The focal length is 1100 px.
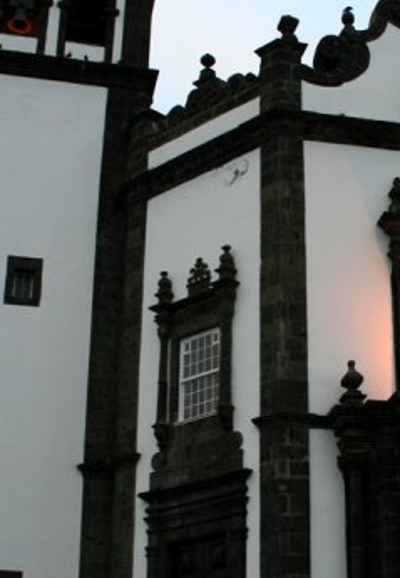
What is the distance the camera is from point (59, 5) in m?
22.0

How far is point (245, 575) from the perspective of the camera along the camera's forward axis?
1503 centimetres

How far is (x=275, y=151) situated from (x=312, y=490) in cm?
528

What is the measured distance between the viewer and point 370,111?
17738mm

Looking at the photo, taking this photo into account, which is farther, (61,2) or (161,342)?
(61,2)

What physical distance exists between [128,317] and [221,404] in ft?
10.2

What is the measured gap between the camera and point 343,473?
1509cm

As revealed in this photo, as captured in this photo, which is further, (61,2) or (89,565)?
(61,2)

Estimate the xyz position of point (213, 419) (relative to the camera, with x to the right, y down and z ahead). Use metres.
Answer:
(0.20, 1.95, 16.40)

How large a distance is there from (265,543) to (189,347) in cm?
373

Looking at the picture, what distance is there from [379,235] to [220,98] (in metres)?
3.76

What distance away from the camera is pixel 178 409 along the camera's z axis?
676 inches

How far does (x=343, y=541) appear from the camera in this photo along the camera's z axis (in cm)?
1485

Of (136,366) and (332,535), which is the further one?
(136,366)

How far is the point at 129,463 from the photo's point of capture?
1739 centimetres

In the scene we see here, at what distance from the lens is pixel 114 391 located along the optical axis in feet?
61.2

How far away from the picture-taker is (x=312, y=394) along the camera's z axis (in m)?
15.7

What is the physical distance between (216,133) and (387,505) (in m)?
6.95

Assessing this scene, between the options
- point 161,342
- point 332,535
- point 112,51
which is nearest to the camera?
point 332,535

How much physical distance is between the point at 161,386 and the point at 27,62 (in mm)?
7280

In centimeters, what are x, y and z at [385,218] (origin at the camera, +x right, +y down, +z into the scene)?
(283, -107, 1676)

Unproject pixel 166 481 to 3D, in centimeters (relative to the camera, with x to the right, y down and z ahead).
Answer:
(-51, 291, 1665)

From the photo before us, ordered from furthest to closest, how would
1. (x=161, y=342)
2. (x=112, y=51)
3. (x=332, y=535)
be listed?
(x=112, y=51)
(x=161, y=342)
(x=332, y=535)
